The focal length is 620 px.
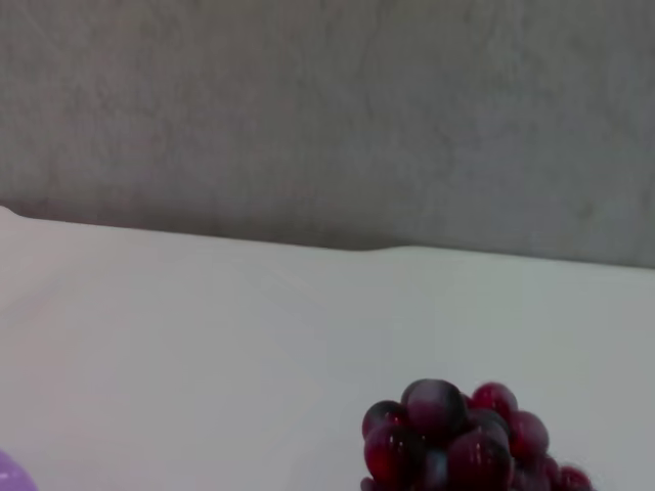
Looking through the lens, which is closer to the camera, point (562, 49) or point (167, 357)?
point (167, 357)

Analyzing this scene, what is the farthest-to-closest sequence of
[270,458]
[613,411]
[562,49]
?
[562,49] → [613,411] → [270,458]

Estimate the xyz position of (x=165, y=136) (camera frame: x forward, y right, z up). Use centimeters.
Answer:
(56.0, -15.2, 9.9)

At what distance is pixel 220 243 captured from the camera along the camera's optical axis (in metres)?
0.549

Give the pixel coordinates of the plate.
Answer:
[9,477]

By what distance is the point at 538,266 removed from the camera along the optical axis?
1.675 ft

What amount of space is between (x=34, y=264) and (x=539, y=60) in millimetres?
427

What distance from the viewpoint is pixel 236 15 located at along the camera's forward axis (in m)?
0.503

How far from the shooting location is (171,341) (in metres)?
0.410

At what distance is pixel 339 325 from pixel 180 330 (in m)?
0.108

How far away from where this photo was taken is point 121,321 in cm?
43.1

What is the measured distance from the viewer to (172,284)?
480mm

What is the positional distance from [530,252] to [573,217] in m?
0.045

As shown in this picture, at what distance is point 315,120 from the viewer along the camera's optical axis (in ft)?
1.716

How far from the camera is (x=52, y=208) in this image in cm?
62.2

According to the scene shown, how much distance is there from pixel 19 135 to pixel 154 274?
22.5 cm

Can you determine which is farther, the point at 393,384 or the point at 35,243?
the point at 35,243

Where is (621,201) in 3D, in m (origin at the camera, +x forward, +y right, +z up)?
(0.491, 0.225, 0.036)
